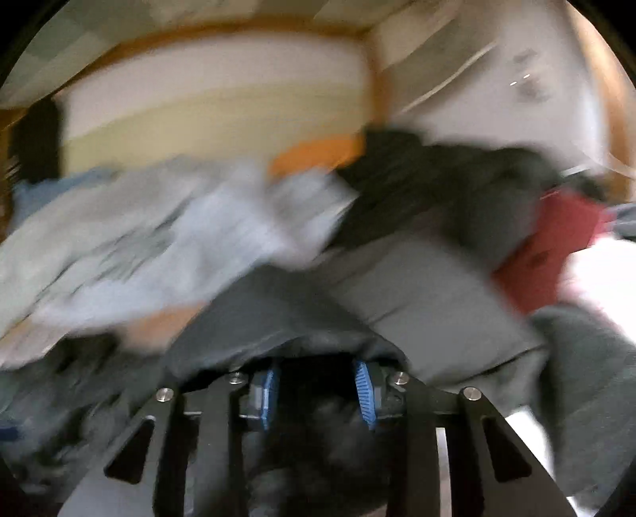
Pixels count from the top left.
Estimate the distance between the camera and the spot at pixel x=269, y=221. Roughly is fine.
Approx. 454 millimeters
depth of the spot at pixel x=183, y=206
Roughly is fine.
Approx. 535 millimeters
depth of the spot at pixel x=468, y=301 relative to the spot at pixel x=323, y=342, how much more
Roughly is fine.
Approx. 77 millimeters
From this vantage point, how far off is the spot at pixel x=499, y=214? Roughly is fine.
Approx. 326 millimeters
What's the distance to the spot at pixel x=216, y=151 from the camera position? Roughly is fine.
Approx. 818 millimeters
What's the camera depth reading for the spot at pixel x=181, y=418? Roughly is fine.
Approx. 62 millimeters
